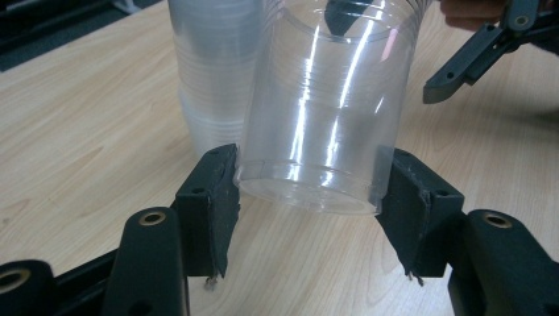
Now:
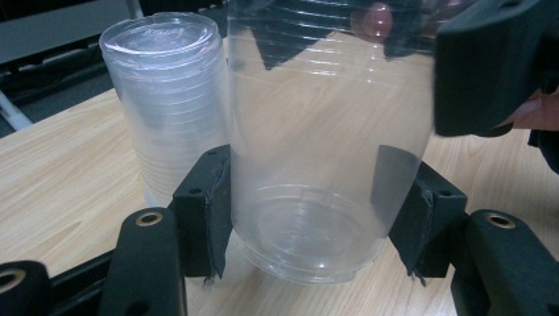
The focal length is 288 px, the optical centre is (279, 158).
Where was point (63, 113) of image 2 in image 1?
[62, 49]
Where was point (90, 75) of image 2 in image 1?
[62, 25]
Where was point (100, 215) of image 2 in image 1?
[121, 141]
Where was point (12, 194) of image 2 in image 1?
[29, 123]
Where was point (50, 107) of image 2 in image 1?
[23, 59]
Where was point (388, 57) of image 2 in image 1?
out of view
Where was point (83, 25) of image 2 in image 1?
out of view
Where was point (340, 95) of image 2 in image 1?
out of view
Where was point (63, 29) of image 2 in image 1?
out of view
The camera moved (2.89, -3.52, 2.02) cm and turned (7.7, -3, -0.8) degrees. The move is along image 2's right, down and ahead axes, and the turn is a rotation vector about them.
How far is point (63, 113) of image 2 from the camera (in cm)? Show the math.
Match in image 1: (62, 49)
Lens distortion: small
With the camera's turn undone = (62, 49) rotated by (-7.7, 3, 0.8) degrees = (94, 92)
Shift in x = 94 − 63 = 31 px
Pixels from centre = 94 − 279 = -185 px
Depth = (focal length × move right − pixels from centre × move ahead) ÷ shift = (288 × 2.89 − (-185) × 2.02) ÷ 31 = (832.32 − (-373.7)) ÷ 31 = 1206.02 ÷ 31 = 38.9 cm
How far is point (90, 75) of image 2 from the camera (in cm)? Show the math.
Match in image 1: (62, 25)
Lens distortion: small
With the camera's turn undone = (62, 25) rotated by (-7.7, 3, 0.8) degrees = (96, 71)
Shift in x = 96 − 90 = 6 px, too small to triangulate
Depth by eye ≈ 164.8 cm
